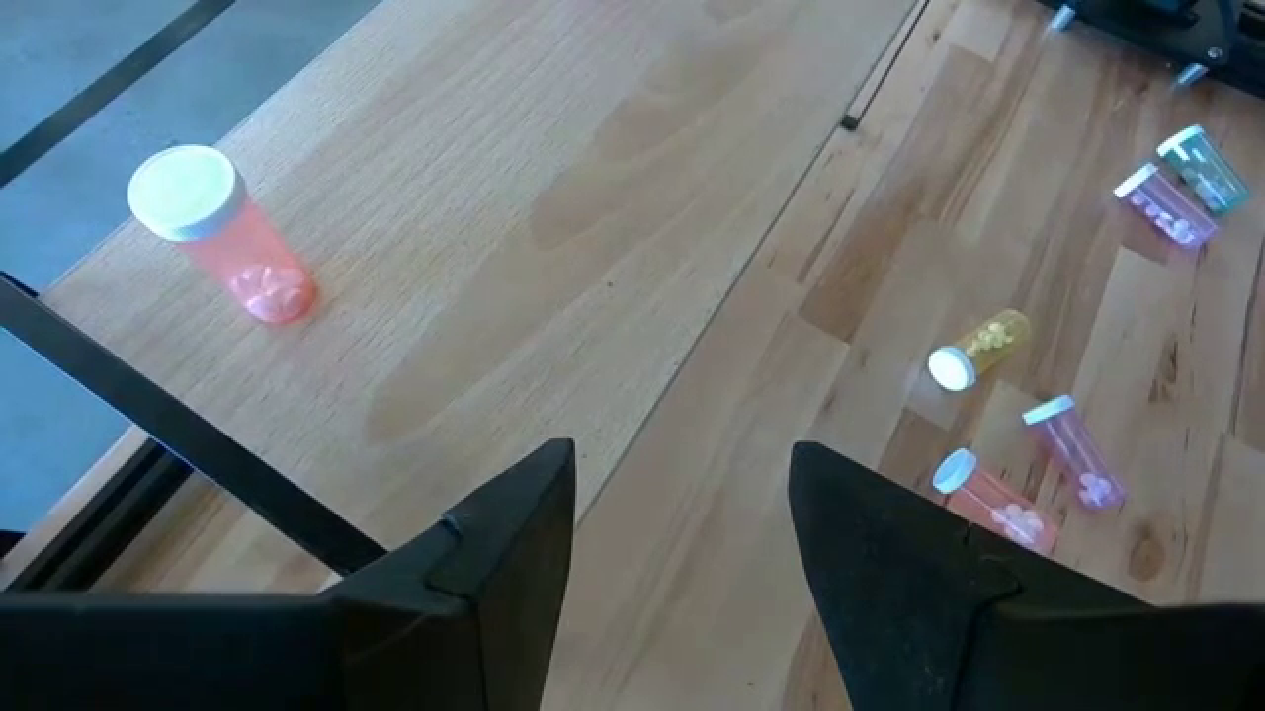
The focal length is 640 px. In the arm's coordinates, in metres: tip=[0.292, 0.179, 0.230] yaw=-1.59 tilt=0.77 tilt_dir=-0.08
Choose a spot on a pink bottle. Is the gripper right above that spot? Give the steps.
Pink bottle: at (190, 200)
Spot straight below the gripper: (631, 591)
Gap right in the picture ≈ -0.123 m
Gap up in the picture ≈ 0.078 m
Picture right, in the arm's axes = (cos(yaw), sin(yaw)) = (cos(-1.59), sin(-1.59)) = (-0.019, -1.000)
Picture up, in the arm's axes = (-sin(yaw), cos(yaw)) = (1.000, -0.019)
Move = gap right × picture right + gap up × picture up = -0.123 × (-0.019, -1.000) + 0.078 × (1.000, -0.019) = (0.080, 0.122) m
New position = tip + move = (0.292, 0.179) + (0.080, 0.122) = (0.372, 0.301) m
Distance to move = √(0.080² + 0.122²) = 0.146 m
Lined up (within 0.02 m)? 0.146 ≥ 0.02, so no
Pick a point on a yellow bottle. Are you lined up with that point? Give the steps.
Yellow bottle: at (959, 362)
Spot straight below the gripper: (631, 591)
Gap right in the picture ≈ 0.192 m
Gap up in the picture ≈ 0.125 m
Picture right, in the arm's axes = (cos(yaw), sin(yaw)) = (cos(-1.59), sin(-1.59)) = (-0.019, -1.000)
Picture up, in the arm's axes = (-sin(yaw), cos(yaw)) = (1.000, -0.019)
Move = gap right × picture right + gap up × picture up = 0.192 × (-0.019, -1.000) + 0.125 × (1.000, -0.019) = (0.121, -0.194) m
New position = tip + move = (0.292, 0.179) + (0.121, -0.194) = (0.413, -0.015) m
Distance to move = √(0.121² + (-0.194)²) = 0.229 m
Lined up (within 0.02 m)? 0.229 ≥ 0.02, so no
